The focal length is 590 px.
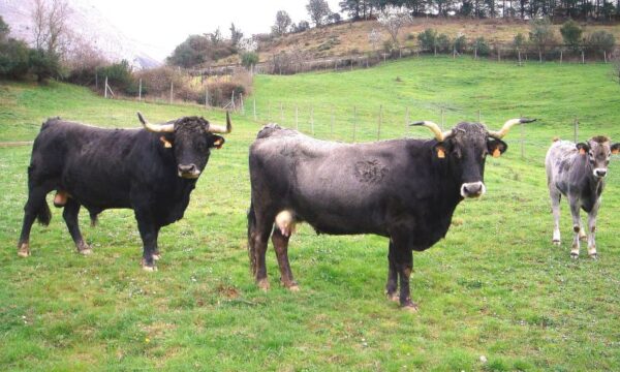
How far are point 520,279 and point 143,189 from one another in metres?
7.17

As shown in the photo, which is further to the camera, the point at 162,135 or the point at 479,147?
the point at 162,135

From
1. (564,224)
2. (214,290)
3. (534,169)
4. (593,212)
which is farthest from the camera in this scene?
(534,169)

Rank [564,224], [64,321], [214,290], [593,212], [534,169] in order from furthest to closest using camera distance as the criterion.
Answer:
[534,169]
[564,224]
[593,212]
[214,290]
[64,321]

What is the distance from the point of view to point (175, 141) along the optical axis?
419 inches

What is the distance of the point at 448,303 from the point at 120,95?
43925mm

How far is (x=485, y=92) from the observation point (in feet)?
201

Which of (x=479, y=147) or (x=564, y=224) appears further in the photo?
(x=564, y=224)

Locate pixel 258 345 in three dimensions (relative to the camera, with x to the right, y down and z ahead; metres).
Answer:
(-0.68, 2.11, 7.87)

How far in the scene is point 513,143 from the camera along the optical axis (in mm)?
36594

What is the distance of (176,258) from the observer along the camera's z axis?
38.9 ft

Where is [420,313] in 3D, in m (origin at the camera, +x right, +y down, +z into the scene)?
(1.70, 1.97, 9.18)

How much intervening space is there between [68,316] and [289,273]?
3.58m

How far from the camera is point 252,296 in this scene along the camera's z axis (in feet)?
32.0

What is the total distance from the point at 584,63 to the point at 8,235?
7405 centimetres

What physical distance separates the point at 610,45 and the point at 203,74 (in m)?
49.5

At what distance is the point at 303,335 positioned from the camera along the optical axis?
8.23 m

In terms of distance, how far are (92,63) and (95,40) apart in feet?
97.8

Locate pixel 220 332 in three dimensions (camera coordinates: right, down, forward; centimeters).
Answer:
(-123, 202, 820)

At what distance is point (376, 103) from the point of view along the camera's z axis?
182 feet

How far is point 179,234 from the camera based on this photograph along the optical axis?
551 inches

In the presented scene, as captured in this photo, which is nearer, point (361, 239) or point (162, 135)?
point (162, 135)

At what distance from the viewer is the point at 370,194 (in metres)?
9.44
